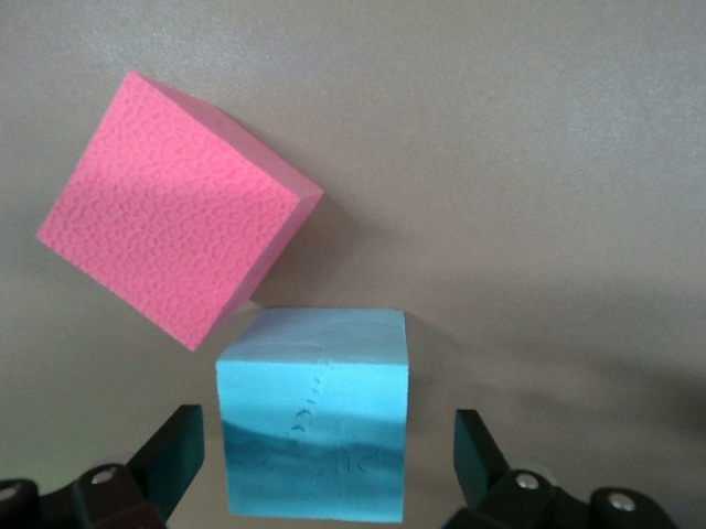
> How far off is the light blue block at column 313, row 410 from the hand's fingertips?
3.7 cm
